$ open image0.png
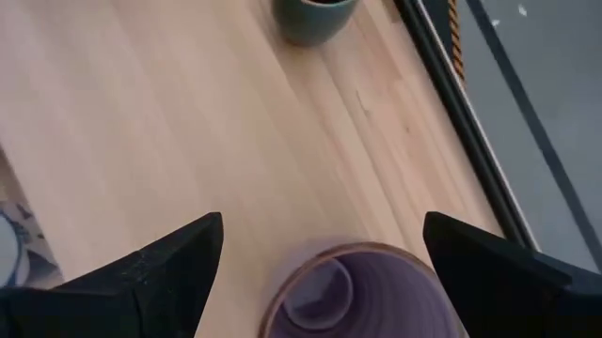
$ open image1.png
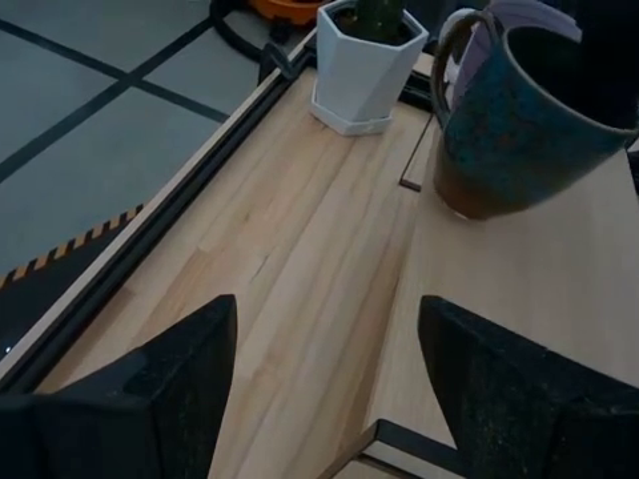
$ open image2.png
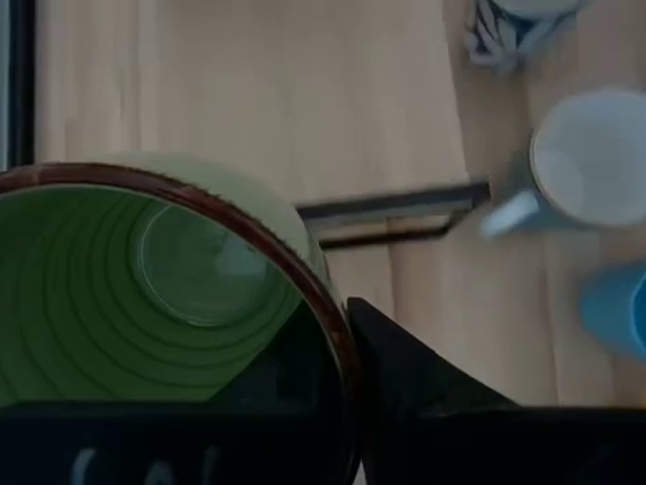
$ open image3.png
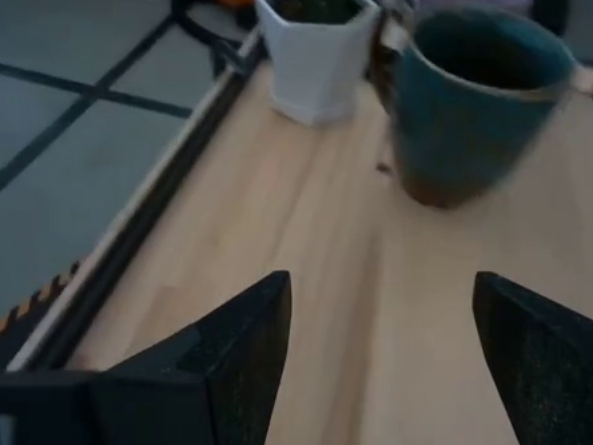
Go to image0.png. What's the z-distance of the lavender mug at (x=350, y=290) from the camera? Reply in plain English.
Close to 22.0 centimetres.
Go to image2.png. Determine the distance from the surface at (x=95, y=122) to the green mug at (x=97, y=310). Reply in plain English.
Looks like 40.7 centimetres.
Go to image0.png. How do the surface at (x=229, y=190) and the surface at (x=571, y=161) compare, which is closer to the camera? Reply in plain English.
The surface at (x=229, y=190), it seems.
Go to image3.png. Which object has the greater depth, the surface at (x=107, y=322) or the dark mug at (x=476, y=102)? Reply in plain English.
Looks like the surface at (x=107, y=322).
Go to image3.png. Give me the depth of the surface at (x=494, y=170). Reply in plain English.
24.8 centimetres from the camera.
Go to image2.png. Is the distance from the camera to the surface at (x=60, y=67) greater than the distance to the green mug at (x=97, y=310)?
Yes
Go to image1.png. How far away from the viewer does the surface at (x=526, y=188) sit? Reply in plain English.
28.7 centimetres.
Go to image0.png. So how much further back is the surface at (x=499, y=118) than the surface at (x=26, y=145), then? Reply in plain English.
It's 120.1 centimetres deeper.
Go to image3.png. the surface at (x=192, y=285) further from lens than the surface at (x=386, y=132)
No
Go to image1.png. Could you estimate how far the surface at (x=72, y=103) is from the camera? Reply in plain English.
It's roughly 176.1 centimetres from the lens.
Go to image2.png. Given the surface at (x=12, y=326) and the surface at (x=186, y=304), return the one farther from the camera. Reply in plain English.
The surface at (x=186, y=304) sits farther back.
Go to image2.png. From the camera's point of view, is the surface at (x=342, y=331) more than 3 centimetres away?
Yes
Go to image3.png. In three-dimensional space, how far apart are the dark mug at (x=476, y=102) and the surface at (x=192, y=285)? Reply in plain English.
It comes to 31.2 centimetres.
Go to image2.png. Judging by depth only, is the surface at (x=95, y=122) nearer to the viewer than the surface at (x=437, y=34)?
No
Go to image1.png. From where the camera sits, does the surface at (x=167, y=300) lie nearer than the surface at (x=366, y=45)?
Yes
